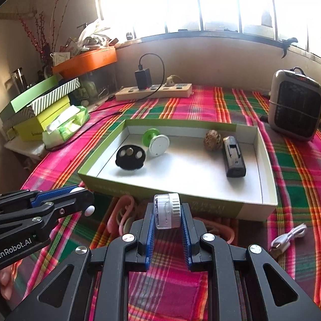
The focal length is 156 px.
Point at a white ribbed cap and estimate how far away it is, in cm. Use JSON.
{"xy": [167, 211], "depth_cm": 10.5}
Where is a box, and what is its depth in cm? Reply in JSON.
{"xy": [267, 176], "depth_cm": 15.9}
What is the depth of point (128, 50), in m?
0.496
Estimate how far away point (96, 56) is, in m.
0.405
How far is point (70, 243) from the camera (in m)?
0.153
